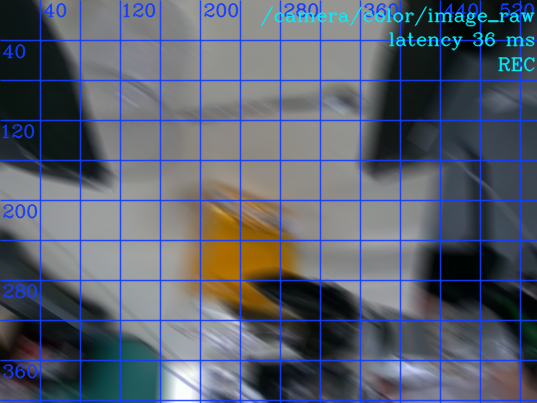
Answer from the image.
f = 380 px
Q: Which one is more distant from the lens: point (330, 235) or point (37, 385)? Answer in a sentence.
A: I'd go with point (37, 385).
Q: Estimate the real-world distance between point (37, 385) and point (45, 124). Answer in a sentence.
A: My estimate is 540 mm.
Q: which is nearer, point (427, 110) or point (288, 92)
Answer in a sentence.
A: That's point (427, 110).
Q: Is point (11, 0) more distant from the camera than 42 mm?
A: Yes
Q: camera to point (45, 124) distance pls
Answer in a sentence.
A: Its depth is about 76 mm.
